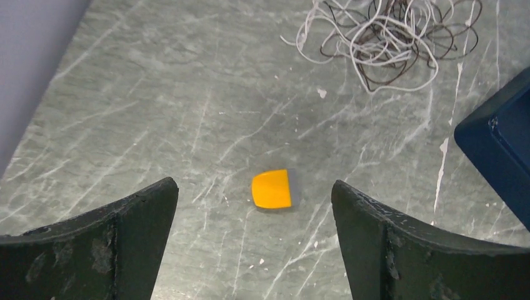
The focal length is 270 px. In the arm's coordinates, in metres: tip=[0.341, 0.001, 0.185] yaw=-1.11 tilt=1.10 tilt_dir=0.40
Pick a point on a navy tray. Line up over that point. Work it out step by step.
Navy tray: pixel (492, 132)
Going straight down, the gripper lands at: (244, 196)
Gap right in the image ≈ 0.281 m
Gap up in the image ≈ 0.073 m
Image right, in the arm's axes = (cos(yaw), sin(yaw)) = (cos(-1.11), sin(-1.11)) = (0.445, -0.896)
Image up, in the arm's axes = (-sin(yaw), cos(yaw)) = (0.896, 0.445)
Move = gap right × image right + gap up × image up = 0.281 × (0.445, -0.896) + 0.073 × (0.896, 0.445) = (0.190, -0.219) m
Target = tip + move = (0.341, 0.001) + (0.190, -0.219) = (0.531, -0.218) m
Distance to move = √(0.190² + (-0.219)²) = 0.290 m
Lined up to begin with (within 0.02 m)? 0.290 ≥ 0.02, so no
